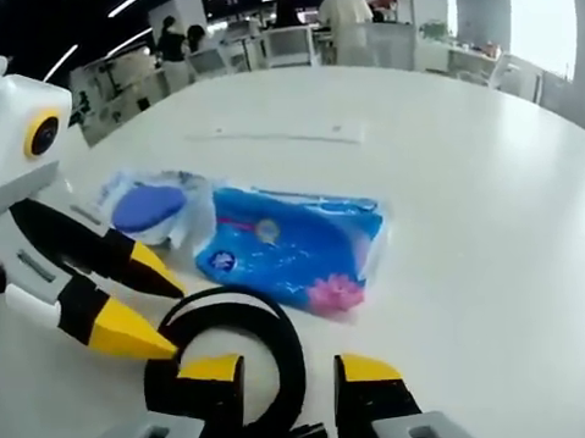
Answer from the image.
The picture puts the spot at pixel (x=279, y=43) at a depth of 205 cm.
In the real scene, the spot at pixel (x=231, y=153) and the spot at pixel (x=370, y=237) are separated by 25 cm, point to point.
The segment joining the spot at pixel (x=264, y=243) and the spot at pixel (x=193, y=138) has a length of 31 cm.
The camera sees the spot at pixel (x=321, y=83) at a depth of 58 cm.
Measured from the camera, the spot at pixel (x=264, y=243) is 20 cm away.
